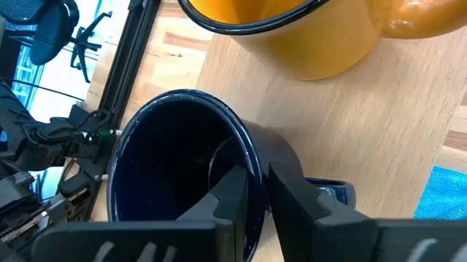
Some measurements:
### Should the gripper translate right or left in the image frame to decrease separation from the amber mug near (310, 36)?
Right.

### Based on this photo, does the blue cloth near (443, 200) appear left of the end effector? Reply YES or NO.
NO.

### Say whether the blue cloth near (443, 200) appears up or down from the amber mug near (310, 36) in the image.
Down.

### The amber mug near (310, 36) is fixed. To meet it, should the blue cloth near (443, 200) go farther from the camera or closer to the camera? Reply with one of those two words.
Closer.

